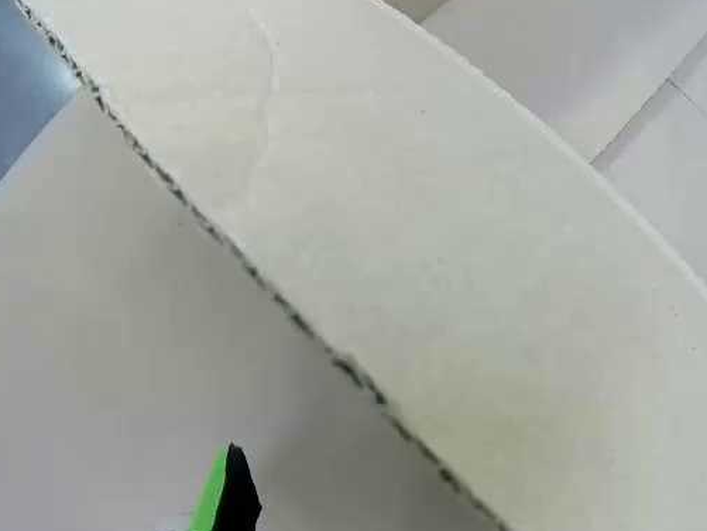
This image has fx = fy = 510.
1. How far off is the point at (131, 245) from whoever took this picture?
27.9 centimeters
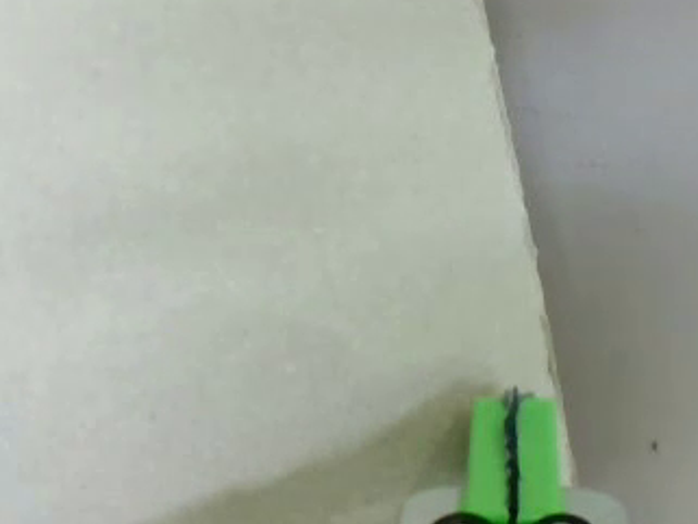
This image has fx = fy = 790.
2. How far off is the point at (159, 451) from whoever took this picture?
13.7 centimeters
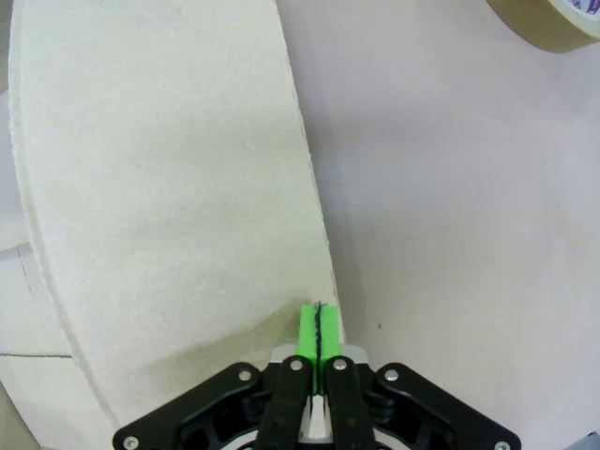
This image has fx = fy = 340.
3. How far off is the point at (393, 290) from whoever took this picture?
19.9 centimeters
